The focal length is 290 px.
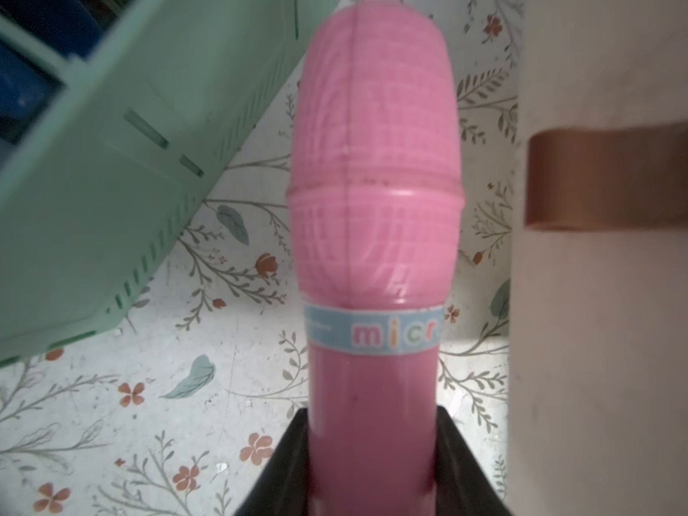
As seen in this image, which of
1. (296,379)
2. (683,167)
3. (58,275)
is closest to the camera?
(683,167)

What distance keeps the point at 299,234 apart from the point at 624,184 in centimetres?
7.2

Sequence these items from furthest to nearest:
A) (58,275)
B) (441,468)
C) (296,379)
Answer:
(296,379) → (58,275) → (441,468)

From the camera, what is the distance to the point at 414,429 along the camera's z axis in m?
0.07

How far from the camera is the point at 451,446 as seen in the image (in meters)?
0.07

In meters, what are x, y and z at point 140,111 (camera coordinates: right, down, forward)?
(-0.057, -0.039, 0.087)

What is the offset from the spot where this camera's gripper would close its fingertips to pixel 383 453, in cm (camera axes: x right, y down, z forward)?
(0.1, -1.0, -3.1)

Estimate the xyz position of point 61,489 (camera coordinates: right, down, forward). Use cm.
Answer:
(-13.5, 10.4, 15.1)

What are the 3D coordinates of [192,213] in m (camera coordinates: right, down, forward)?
(-0.077, -0.022, 0.156)

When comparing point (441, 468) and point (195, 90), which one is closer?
point (441, 468)

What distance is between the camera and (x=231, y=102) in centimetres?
12.8

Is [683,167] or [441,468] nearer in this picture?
[683,167]

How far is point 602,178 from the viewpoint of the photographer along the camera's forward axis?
58mm

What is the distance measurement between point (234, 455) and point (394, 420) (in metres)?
0.14

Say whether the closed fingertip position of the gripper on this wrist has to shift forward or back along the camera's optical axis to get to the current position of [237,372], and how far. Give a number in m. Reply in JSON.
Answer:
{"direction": "forward", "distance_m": 0.066}

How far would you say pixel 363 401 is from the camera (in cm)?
6.3

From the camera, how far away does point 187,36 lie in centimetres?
8.6

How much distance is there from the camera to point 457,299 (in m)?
0.18

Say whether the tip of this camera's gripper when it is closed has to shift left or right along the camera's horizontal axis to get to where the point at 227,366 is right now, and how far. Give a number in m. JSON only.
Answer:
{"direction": "left", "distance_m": 0.070}

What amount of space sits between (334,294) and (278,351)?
0.11 metres

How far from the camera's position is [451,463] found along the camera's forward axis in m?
0.07

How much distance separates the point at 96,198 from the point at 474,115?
193mm

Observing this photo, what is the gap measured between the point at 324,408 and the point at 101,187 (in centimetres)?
8.8

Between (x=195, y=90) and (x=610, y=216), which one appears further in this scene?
(x=195, y=90)

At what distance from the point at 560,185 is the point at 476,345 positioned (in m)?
0.14

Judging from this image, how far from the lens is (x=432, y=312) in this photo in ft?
0.21

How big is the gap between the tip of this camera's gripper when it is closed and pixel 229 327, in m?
0.10
